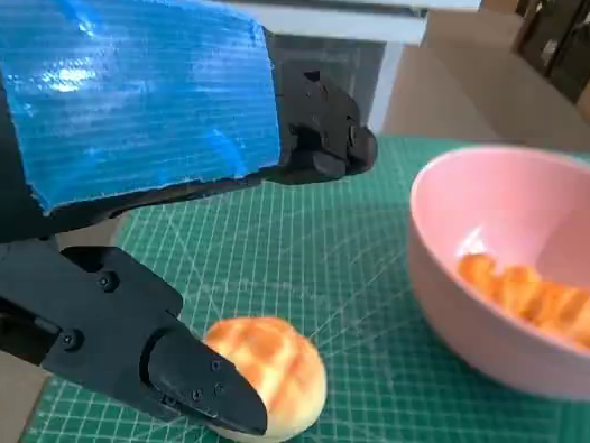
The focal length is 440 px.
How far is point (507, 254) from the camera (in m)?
0.349
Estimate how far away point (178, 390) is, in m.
0.093
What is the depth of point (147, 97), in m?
0.061
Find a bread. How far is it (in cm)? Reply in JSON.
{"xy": [269, 352], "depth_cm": 23.2}
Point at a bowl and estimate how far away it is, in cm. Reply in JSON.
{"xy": [546, 211], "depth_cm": 33.7}
